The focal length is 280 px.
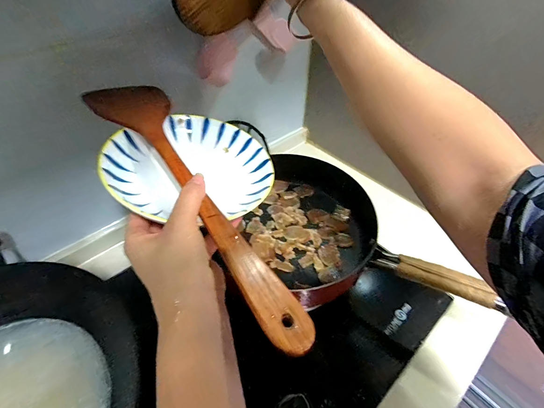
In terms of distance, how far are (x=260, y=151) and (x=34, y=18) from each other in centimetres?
65.0

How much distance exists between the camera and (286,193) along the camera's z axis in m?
0.557

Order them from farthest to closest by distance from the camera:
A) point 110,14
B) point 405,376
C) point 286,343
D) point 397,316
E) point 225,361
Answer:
1. point 110,14
2. point 397,316
3. point 405,376
4. point 225,361
5. point 286,343

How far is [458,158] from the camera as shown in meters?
0.222

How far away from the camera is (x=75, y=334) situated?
363 mm

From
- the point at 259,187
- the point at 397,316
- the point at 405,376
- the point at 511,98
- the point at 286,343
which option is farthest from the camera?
the point at 511,98

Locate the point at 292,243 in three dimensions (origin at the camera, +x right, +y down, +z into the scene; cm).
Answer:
(3.5, 6.6, 48.4)

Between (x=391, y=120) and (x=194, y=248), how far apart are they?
0.208 metres

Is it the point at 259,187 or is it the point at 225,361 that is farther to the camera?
the point at 259,187

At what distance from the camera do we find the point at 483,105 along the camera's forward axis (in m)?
0.233

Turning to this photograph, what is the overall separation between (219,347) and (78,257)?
0.412 m

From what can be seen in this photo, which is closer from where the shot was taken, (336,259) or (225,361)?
(225,361)

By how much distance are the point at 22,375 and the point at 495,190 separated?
20.57 inches

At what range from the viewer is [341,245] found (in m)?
0.477

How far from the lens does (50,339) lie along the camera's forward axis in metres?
0.360

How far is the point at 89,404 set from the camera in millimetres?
314

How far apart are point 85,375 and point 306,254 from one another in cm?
32.8

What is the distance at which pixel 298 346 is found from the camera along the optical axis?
19.1 centimetres

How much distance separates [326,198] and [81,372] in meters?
0.453

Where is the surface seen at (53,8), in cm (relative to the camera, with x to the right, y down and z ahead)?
(-48.1, -42.9, 62.5)

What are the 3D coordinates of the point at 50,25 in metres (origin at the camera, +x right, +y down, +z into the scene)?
(-0.491, -0.394, 0.630)

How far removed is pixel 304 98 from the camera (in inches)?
29.69

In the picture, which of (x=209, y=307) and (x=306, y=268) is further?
(x=306, y=268)
